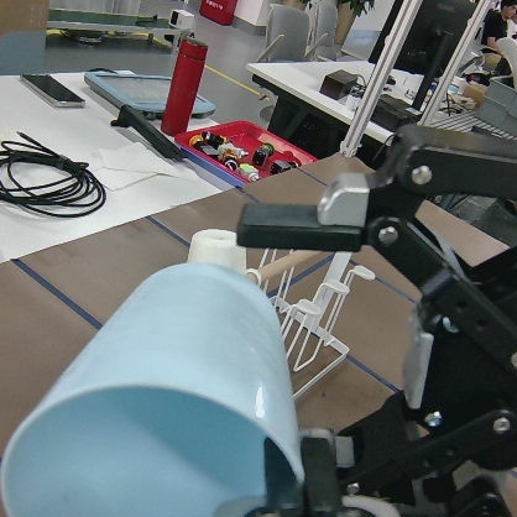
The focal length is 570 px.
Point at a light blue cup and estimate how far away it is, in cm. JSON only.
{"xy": [149, 432], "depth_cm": 19.3}
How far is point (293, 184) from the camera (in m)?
1.182
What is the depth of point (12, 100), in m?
1.248
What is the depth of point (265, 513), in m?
0.114
